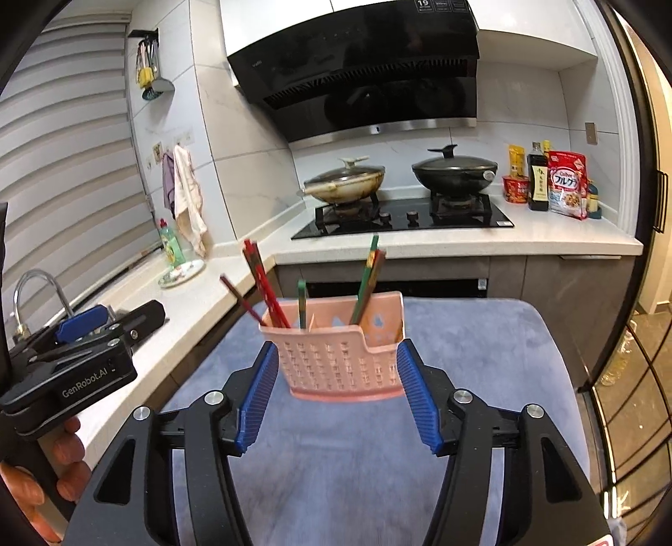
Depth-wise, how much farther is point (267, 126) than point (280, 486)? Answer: 76.3cm
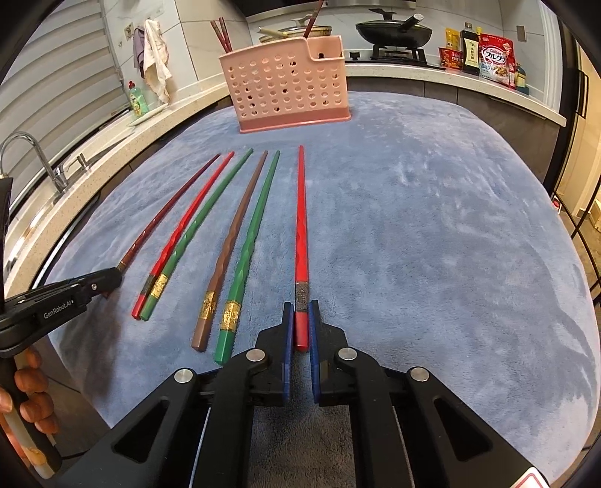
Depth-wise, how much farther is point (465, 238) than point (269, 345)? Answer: 5.9cm
